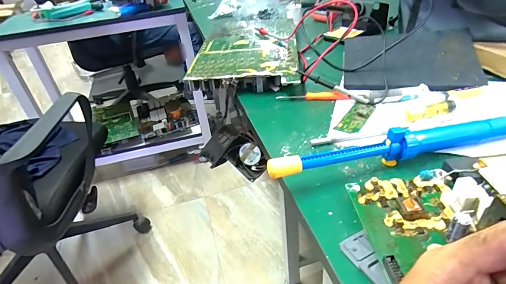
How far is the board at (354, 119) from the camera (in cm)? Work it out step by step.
Endpoints: (333, 128), (375, 106)
Real size ≈ 6.7 cm
Size in the image = √((375 - 333)² + (128 - 106)²) = 47 px
Focal length ≈ 320 px
Depth = focal length · real size / size in the image = 320 · 6.7 / 47 = 45.6 cm
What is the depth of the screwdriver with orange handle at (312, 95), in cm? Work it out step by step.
Endpoints: (276, 99), (346, 95)
Real size ≈ 11.1 cm
Size in the image = √((346 - 276)² + (99 - 95)²) = 70 px
Depth = focal length · real size / size in the image = 320 · 11.1 / 70 = 50.7 cm
